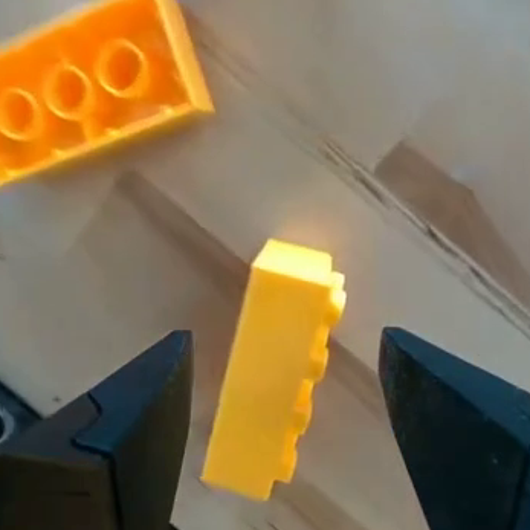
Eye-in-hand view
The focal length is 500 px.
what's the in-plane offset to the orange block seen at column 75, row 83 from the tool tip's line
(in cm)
5.4 left, 5.4 up
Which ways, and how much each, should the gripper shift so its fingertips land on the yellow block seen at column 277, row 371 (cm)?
0.3 left, 1.2 down, 0.9 forward
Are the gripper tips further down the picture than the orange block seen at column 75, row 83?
yes
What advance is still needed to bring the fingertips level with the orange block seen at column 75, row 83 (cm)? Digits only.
4.0
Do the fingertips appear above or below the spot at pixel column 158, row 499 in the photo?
above
